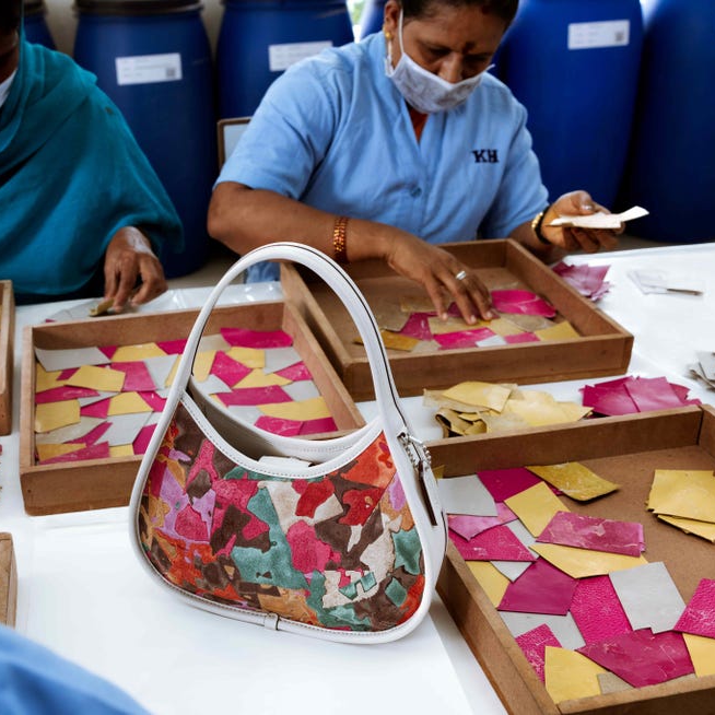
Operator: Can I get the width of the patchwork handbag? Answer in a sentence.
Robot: The patchwork handbag is roughly 0.24 metres across.
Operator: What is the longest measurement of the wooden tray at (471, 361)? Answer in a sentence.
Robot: Along its longest axis, the wooden tray at (471, 361) measures 0.40 metres.
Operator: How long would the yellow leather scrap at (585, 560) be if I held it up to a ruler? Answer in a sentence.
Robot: The longest side of the yellow leather scrap at (585, 560) is approximately 0.11 metres.
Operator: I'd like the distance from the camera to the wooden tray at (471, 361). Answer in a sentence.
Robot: Relative to the camera, the wooden tray at (471, 361) sits at a depth of 1.37 metres.
